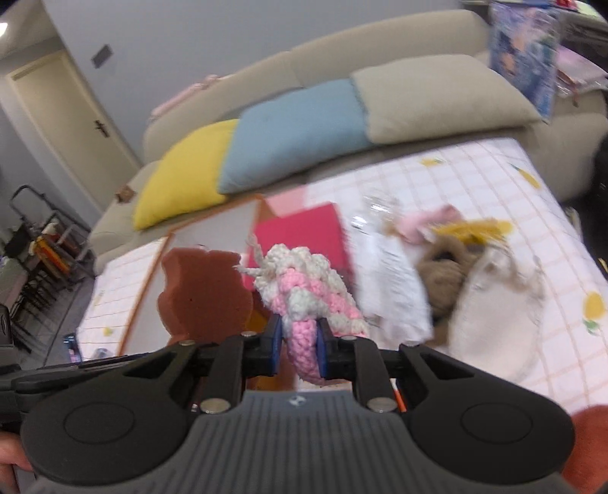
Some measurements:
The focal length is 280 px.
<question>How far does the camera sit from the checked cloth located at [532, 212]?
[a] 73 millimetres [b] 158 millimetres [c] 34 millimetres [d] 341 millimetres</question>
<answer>[d]</answer>
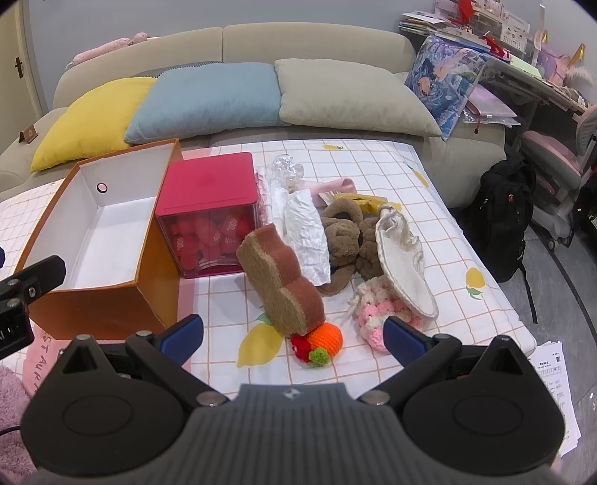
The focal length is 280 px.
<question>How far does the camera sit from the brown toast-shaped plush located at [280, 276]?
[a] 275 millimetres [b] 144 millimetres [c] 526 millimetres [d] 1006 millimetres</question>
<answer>[a]</answer>
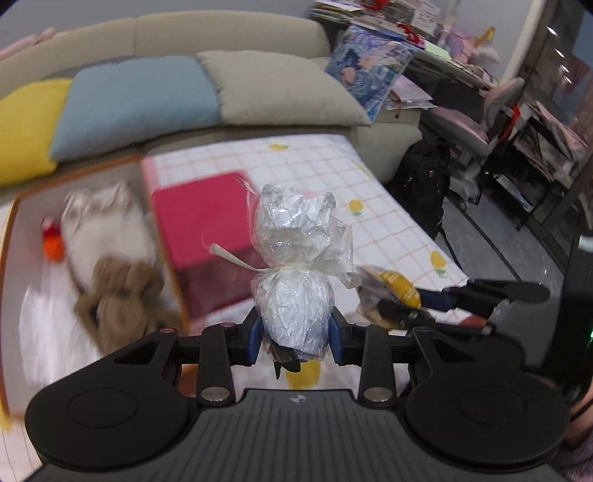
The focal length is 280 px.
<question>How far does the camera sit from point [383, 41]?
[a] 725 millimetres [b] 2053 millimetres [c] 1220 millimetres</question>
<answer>[a]</answer>
